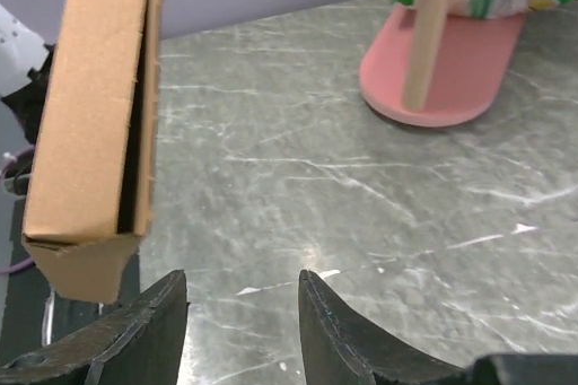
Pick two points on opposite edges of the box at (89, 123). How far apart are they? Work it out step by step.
Actual size ~ 3.8 cm
Opposite edges: (43, 117), (154, 133)
Size in the image = sqrt((154 - 43)**2 + (133 - 117)**2) = 112 px
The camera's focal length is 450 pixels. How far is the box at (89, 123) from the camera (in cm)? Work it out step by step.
Depth = focal length * actual size / size in the image = 450 * 3.8 / 112 = 15.3 cm
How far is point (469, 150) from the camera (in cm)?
54.1
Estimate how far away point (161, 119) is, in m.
0.640
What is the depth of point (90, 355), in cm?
7.8
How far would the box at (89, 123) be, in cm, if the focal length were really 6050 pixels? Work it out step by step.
Depth = focal length * actual size / size in the image = 6050 * 3.8 / 112 = 205.3 cm
